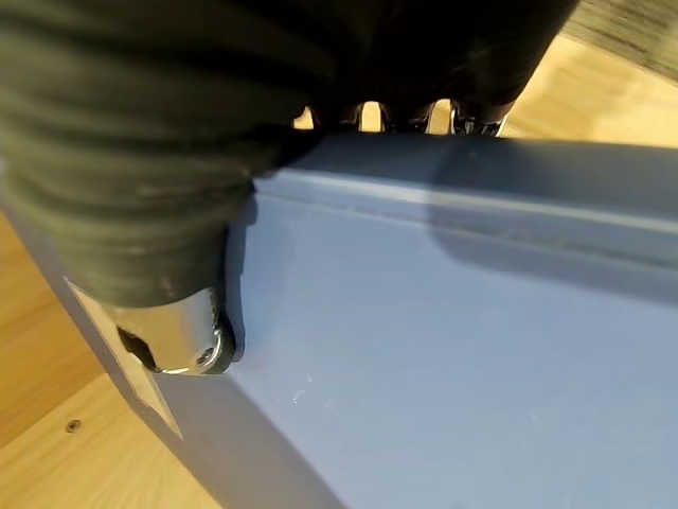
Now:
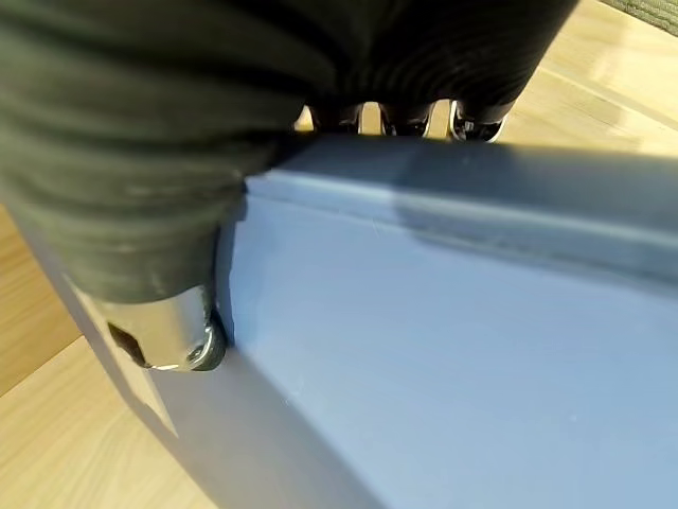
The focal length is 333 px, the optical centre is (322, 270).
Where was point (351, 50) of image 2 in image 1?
on the gripper
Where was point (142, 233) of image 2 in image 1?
moved
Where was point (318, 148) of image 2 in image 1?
on the gripper
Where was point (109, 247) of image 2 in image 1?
moved
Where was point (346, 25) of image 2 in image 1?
on the gripper
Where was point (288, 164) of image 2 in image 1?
on the gripper
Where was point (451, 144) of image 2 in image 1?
on the gripper
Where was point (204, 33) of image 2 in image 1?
on the gripper
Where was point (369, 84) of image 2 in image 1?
on the gripper
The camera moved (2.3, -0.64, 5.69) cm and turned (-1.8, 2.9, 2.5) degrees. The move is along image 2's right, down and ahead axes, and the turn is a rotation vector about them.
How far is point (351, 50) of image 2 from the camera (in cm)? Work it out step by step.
Same point in image 1: it moves with the camera, so can't triangulate
Depth ≈ 6.7 cm
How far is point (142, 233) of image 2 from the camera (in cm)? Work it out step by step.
Same point in image 1: it moved, so can't triangulate
Depth ≈ 7.2 cm
